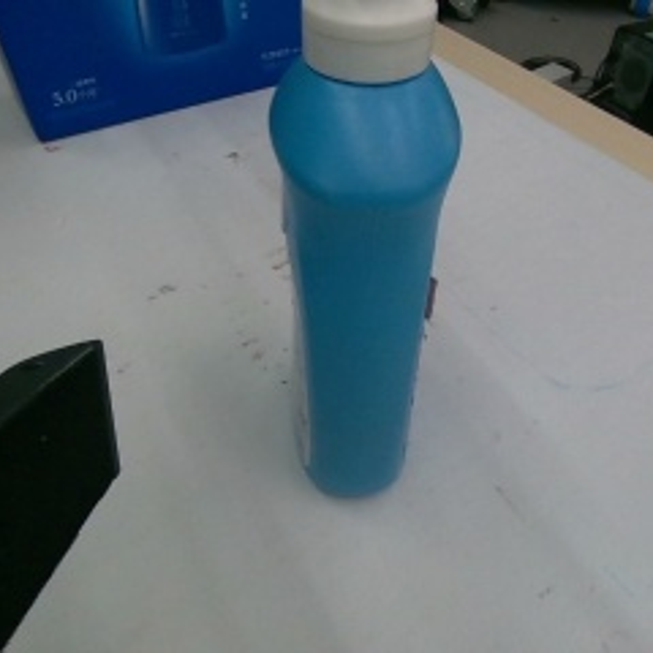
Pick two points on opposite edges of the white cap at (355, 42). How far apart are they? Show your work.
True span ≈ 3.0 cm
Edges: (303, 42), (431, 42)
Apparent span = 431 − 303 = 128 px
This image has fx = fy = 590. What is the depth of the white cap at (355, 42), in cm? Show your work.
Distance from the camera = focal length × true span / apparent span = 590 × 3.0 / 128 = 13.8 cm
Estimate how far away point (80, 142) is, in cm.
44.3
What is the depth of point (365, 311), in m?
0.170
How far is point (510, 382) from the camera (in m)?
0.298
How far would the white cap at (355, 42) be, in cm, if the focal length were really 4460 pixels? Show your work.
Distance from the camera = focal length × true span / apparent span = 4460 × 3.0 / 128 = 104.5 cm
